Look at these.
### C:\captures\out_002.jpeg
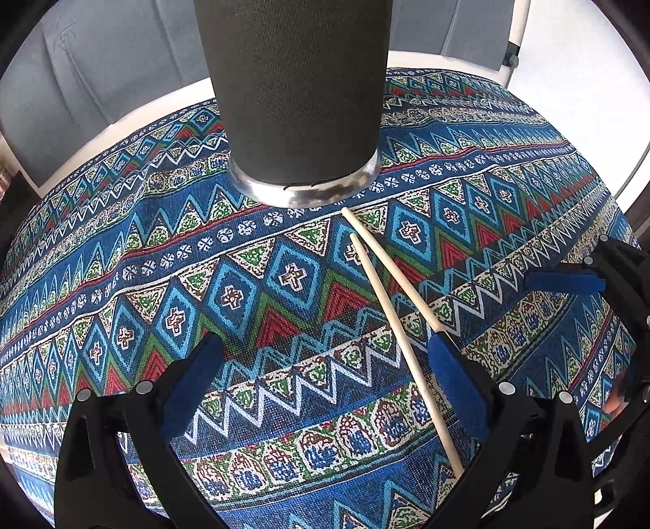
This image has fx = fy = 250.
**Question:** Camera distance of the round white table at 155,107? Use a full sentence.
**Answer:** The range from the camera to the round white table at 155,107 is 28.5 centimeters.

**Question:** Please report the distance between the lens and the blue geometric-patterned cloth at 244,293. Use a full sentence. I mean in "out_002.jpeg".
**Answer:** The blue geometric-patterned cloth at 244,293 lies at roughly 12.7 centimeters from the camera.

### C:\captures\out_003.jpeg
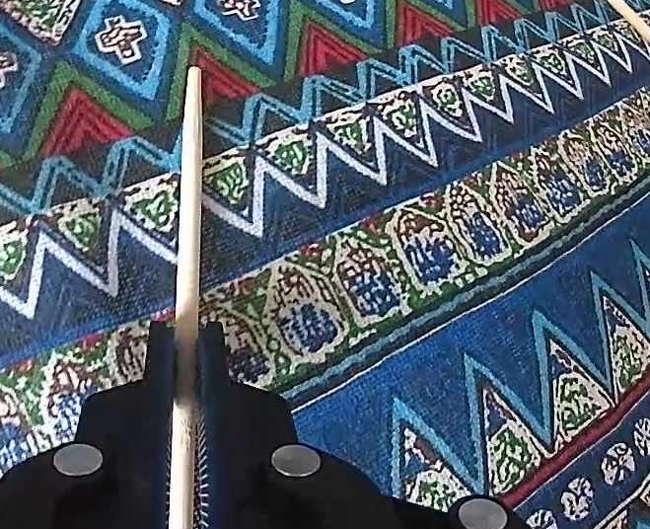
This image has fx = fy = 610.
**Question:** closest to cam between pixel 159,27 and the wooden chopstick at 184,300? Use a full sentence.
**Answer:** Out of pixel 159,27 and the wooden chopstick at 184,300, closest to the camera is the wooden chopstick at 184,300.

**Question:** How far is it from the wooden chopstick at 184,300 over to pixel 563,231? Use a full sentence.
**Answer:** A straight line from the wooden chopstick at 184,300 to pixel 563,231 would be 11.4 centimeters long.

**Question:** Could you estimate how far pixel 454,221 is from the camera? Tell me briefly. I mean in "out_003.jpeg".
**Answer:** Measured from the camera, pixel 454,221 is 16.3 centimeters away.

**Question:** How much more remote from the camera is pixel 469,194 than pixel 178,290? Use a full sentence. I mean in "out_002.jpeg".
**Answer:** Pixel 469,194 is farther from the camera than pixel 178,290 by 3.4 centimeters.

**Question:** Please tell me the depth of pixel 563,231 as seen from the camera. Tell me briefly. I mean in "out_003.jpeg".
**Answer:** The z-distance from the camera to pixel 563,231 is 17.4 centimeters.

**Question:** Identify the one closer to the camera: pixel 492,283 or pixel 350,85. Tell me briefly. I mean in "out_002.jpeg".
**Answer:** Depth-wise, of pixel 492,283 and pixel 350,85, the nearer is pixel 350,85.

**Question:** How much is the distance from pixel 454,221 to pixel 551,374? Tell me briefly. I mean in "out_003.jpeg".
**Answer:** The distance from pixel 454,221 to pixel 551,374 is 5.0 centimeters.

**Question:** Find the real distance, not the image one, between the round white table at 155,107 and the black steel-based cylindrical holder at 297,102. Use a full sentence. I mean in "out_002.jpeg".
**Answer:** The straight-line distance between the round white table at 155,107 and the black steel-based cylindrical holder at 297,102 is 37.9 centimeters.

